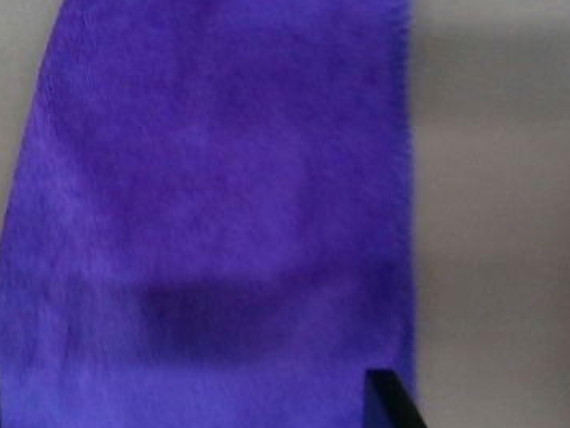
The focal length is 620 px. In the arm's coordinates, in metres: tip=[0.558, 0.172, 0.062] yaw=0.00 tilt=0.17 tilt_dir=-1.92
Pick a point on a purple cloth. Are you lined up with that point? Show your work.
Purple cloth: pixel (200, 284)
Going straight down, the gripper lands at: (204, 282)
Offset right in the image ≈ -0.002 m
Offset up in the image ≈ 0.000 m
Image right, in the arm's axes = (cos(yaw), sin(yaw)) = (cos(0.00), sin(0.00)) = (1.000, 0.000)
Image up, in the arm's axes = (-sin(yaw), cos(yaw)) = (0.000, 1.000)
Move = offset right · image right + offset up · image up = -0.002 · (1.000, 0.000) + 0.000 · (0.000, 1.000) = (-0.002, 0.000) m
Goal = tip + move = (0.558, 0.172) + (-0.002, 0.000) = (0.556, 0.172) m
Length of the move = √((-0.002)² + 0.000²) = 0.002 m
Lined up (within 0.02 m)? 0.002 < 0.02, so yes
